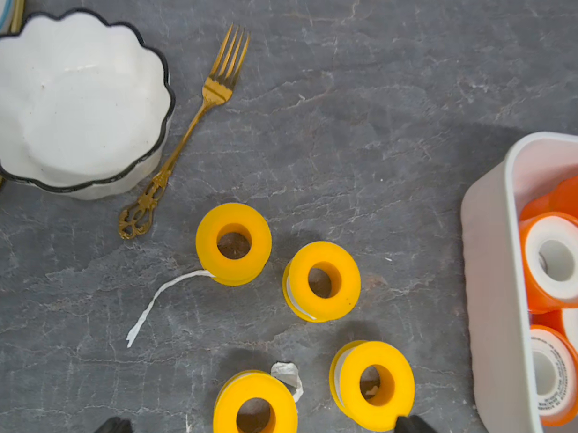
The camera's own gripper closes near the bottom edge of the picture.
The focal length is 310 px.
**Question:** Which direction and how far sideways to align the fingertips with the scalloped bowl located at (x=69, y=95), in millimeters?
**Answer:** 162 mm left.

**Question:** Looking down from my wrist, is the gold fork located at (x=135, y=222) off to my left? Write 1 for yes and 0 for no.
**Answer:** 1

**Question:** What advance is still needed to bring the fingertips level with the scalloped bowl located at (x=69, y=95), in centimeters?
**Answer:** Approximately 22.9 cm.

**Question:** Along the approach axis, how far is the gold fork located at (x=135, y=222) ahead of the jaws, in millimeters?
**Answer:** Approximately 175 mm.

